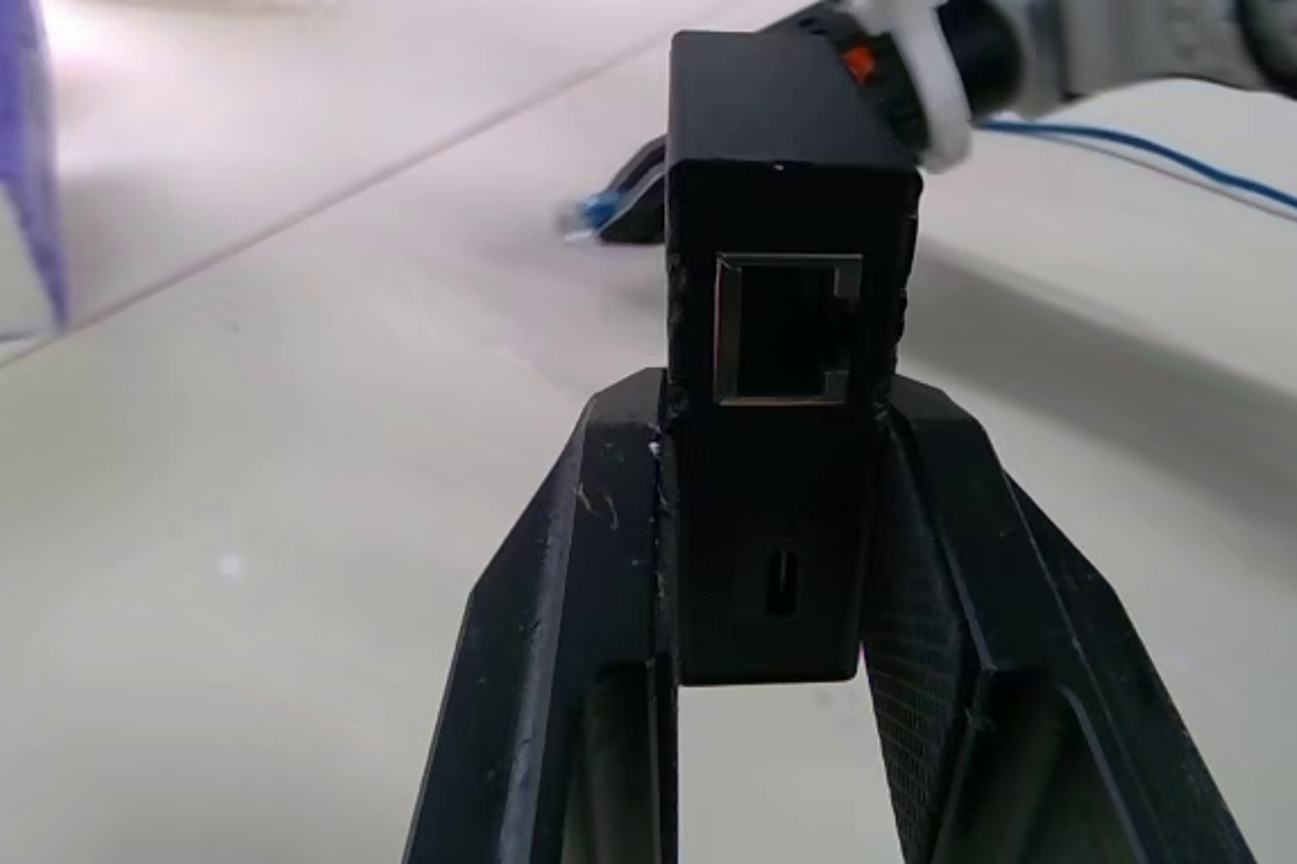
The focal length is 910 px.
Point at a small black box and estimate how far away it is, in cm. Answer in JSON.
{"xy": [792, 182], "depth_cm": 7.4}
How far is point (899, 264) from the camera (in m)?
0.08
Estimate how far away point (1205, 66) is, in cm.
25.7
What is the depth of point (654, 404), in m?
0.09
